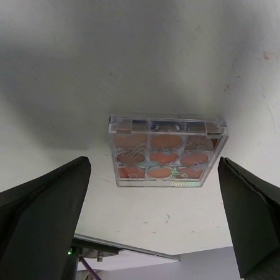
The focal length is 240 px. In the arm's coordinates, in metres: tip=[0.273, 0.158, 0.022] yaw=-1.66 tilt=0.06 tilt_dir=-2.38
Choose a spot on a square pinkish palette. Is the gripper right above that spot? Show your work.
Square pinkish palette: pixel (164, 149)
Going straight down, the gripper lands at: (153, 153)
Offset right in the picture ≈ 0.008 m
Offset up in the picture ≈ 0.004 m
Picture right, in the arm's axes = (cos(yaw), sin(yaw)) = (cos(-1.66), sin(-1.66)) = (-0.089, -0.996)
Picture up, in the arm's axes = (-sin(yaw), cos(yaw)) = (0.996, -0.089)
Move = offset right × picture right + offset up × picture up = 0.008 × (-0.089, -0.996) + 0.004 × (0.996, -0.089) = (0.003, -0.008) m
Target = tip + move = (0.273, 0.158) + (0.003, -0.008) = (0.276, 0.150) m
Distance to move = √(0.003² + (-0.008)²) = 0.009 m
Lined up (within 0.02 m)? 0.009 < 0.02, so yes
